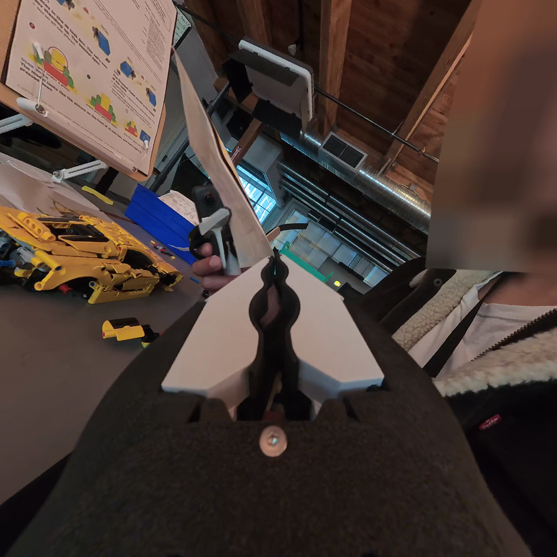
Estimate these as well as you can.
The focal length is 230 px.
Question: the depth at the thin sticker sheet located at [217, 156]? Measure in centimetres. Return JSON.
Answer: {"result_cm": 13.9}

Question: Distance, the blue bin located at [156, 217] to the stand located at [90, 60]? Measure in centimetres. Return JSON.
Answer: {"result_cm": 34.1}

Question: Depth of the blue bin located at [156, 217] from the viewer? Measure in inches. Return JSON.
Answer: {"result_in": 27.2}

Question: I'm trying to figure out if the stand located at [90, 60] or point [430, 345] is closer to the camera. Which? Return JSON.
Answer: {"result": "point [430, 345]"}

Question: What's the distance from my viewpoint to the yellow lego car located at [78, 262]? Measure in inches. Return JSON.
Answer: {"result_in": 9.1}

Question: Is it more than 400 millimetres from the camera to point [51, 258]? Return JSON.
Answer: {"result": false}

